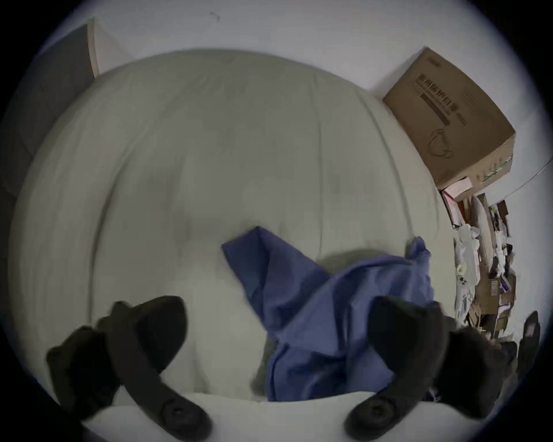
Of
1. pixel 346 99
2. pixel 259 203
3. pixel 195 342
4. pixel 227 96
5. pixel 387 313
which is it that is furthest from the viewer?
pixel 346 99

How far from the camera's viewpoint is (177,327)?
0.203 ft

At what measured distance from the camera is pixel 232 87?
25.8 centimetres

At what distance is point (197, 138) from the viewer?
0.19 m

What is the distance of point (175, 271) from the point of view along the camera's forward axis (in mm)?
132

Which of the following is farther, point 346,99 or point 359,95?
point 359,95

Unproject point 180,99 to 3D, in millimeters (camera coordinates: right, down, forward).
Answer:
(-178, -227, 211)

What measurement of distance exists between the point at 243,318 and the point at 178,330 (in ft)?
0.27

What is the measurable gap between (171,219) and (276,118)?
0.755 feet

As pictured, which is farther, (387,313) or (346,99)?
(346,99)

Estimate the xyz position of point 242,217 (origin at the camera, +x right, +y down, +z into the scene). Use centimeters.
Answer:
(-3.6, -0.4, 17.0)

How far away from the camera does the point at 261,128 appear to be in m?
0.23

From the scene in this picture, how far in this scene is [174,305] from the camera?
6.7 cm

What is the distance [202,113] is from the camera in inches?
8.25

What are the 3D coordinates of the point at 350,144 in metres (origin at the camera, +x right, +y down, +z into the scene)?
(0.147, -0.154, 0.285)

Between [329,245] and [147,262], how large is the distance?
0.20 metres

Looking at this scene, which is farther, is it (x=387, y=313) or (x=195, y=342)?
(x=195, y=342)

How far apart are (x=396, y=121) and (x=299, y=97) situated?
573 mm

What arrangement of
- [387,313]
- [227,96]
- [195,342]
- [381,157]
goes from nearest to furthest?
[387,313] → [195,342] → [227,96] → [381,157]

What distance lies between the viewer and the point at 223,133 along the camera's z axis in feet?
0.67

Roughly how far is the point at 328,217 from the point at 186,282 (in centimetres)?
17.8

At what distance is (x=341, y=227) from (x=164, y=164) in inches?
9.46

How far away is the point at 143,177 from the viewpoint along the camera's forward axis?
15.0 cm
